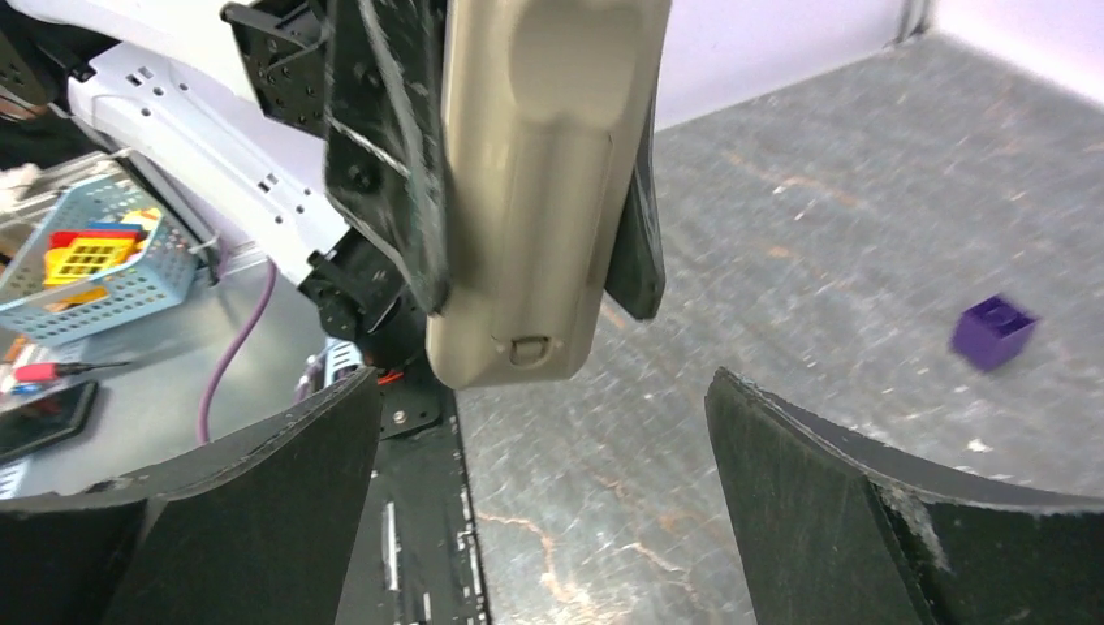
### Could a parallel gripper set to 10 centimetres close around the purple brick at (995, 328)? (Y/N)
Y

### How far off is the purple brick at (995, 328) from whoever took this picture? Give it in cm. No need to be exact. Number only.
39

